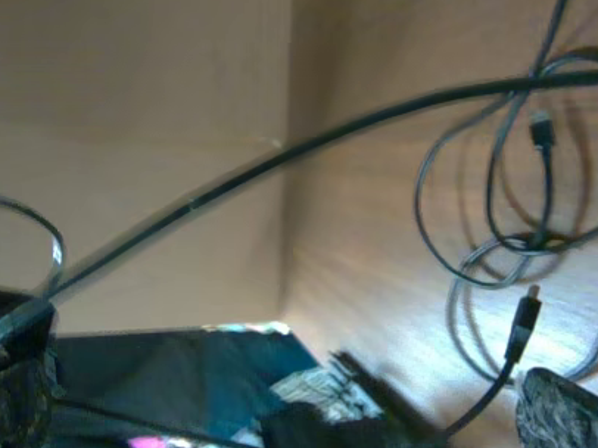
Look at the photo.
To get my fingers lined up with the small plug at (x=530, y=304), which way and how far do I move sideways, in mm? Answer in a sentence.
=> Measured left/right from the fingertips, the small plug at (x=530, y=304) sits 189 mm to the right.
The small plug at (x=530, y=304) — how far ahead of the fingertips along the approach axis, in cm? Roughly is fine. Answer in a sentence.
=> The forward distance from the fingertips along the gripper's pointing direction to the small plug at (x=530, y=304) is 24 cm.
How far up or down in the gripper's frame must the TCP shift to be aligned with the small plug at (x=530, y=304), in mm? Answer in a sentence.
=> For the arm to point straight at the small plug at (x=530, y=304), its up/down shift in the tool frame is 150 mm down.
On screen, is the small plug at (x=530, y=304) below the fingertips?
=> No.
